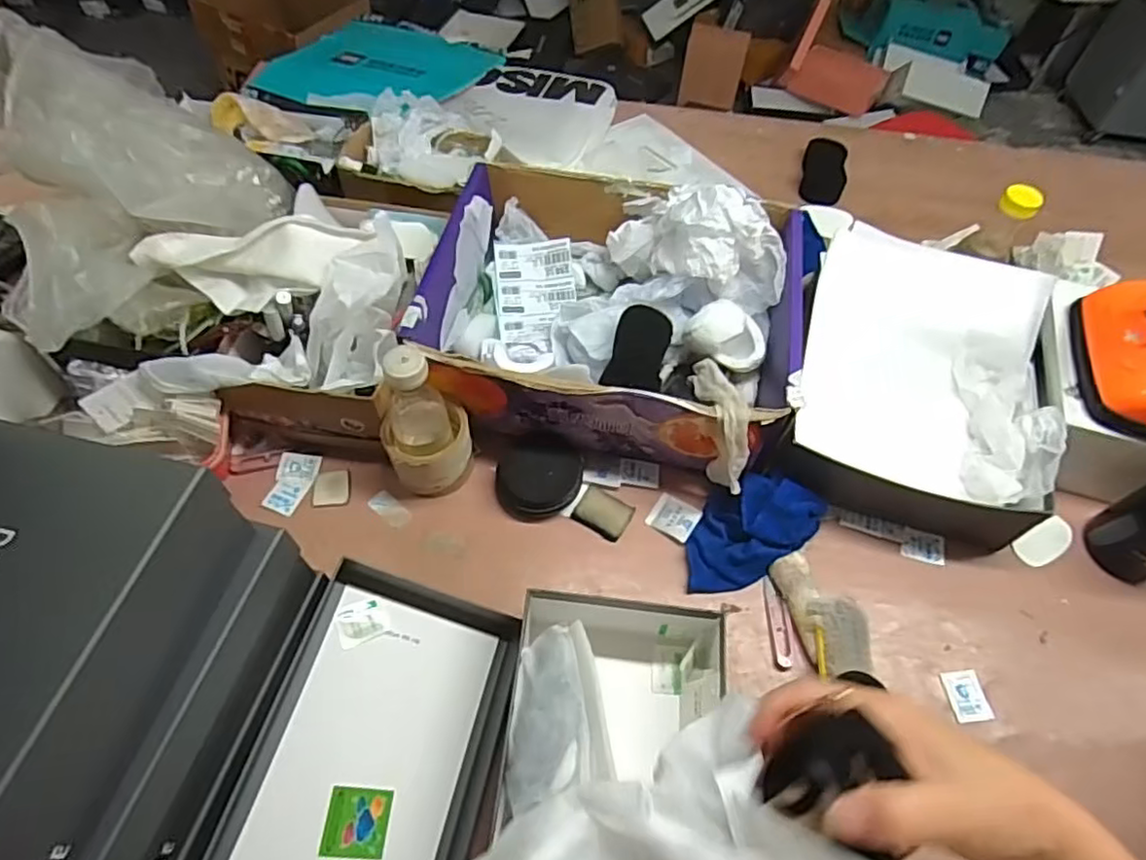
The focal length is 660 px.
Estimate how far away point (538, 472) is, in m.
0.703
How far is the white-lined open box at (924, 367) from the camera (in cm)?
75.5
